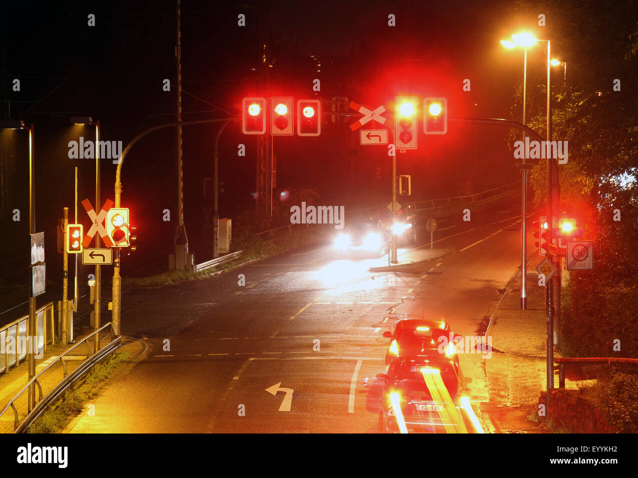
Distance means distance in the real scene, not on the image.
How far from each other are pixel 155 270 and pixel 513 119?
71.5 feet

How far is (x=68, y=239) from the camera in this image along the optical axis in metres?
18.6

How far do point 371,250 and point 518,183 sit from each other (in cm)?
4002

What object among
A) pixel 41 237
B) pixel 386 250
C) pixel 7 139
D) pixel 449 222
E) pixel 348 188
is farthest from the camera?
pixel 348 188

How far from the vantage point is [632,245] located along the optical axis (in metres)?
20.5

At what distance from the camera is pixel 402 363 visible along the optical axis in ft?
42.7

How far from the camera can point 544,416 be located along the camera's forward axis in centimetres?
1378

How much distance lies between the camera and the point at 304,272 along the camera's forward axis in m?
34.6

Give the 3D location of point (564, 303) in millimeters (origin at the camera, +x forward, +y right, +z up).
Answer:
(23537, 8314, -2176)

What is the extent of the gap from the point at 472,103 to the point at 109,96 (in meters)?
44.3

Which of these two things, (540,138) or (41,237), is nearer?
(41,237)

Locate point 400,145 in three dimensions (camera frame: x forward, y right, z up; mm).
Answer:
(16130, 1892, 2177)

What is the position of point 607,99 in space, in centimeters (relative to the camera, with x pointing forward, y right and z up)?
(1974, 819, 395)

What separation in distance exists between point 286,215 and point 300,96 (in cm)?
1392

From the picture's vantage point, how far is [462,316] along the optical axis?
24.3 meters

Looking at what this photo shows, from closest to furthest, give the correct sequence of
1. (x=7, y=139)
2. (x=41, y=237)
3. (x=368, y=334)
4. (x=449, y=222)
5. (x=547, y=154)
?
(x=41, y=237) < (x=547, y=154) < (x=368, y=334) < (x=7, y=139) < (x=449, y=222)

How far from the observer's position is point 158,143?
164 feet

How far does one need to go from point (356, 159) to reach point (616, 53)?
59.2 metres

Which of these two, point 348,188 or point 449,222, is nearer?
point 449,222

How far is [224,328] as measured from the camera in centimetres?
2290

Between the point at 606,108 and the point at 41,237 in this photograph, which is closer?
the point at 41,237

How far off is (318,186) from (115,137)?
29888mm

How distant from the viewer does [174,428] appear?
13.0 meters
